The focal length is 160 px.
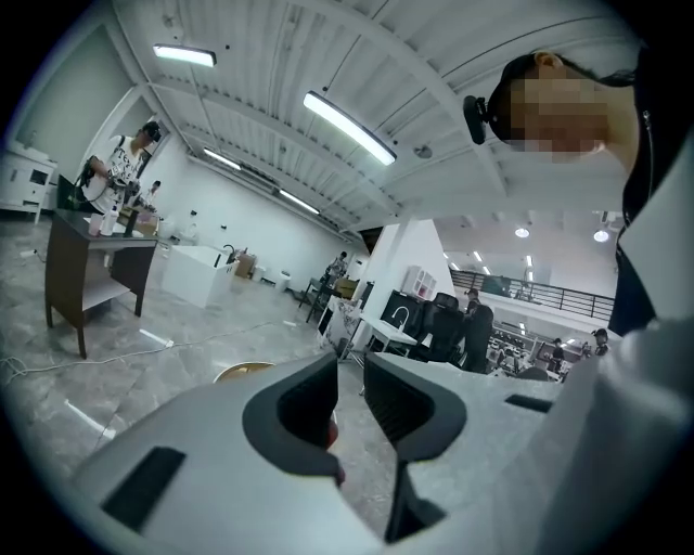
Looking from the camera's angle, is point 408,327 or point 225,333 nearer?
point 225,333

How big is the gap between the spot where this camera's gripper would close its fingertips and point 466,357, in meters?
1.832

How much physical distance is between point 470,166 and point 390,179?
47.47 inches

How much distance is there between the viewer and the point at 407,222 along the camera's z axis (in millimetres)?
2609

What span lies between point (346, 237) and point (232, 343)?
4551mm

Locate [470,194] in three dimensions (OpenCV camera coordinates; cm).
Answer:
(159.6, -104.2, 174.1)

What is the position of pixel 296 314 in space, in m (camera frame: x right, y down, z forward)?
(-1.091, 0.868, 3.284)

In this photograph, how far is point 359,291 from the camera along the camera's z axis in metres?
3.286

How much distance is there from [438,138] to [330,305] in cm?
261.0

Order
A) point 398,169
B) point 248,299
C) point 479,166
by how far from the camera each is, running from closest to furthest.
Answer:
1. point 479,166
2. point 398,169
3. point 248,299

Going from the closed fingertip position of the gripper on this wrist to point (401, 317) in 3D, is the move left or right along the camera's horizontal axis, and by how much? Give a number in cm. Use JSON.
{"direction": "right", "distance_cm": 66.6}

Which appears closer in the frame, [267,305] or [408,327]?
[408,327]

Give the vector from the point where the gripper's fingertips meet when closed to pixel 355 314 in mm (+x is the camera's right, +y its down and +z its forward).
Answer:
(90, 581, 2350)

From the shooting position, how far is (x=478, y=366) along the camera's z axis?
113.4 centimetres

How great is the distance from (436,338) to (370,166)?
2574 mm

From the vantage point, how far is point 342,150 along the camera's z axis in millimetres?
2138

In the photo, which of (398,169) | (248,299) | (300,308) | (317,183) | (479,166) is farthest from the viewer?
(300,308)

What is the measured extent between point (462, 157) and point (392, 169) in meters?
1.010

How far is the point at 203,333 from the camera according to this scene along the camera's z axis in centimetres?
124.9

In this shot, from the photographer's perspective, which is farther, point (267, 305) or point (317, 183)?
point (317, 183)

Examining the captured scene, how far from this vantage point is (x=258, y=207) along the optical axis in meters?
4.487

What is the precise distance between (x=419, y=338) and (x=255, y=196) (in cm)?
553.0

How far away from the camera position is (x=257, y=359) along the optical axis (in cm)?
137.9

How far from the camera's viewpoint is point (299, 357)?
1.803 metres

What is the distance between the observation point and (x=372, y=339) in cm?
239.4

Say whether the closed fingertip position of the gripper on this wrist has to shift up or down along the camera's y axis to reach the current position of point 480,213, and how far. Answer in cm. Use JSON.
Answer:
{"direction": "up", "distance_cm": 78.3}

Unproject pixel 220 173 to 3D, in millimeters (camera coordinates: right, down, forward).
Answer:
(-3890, -3036, 3760)
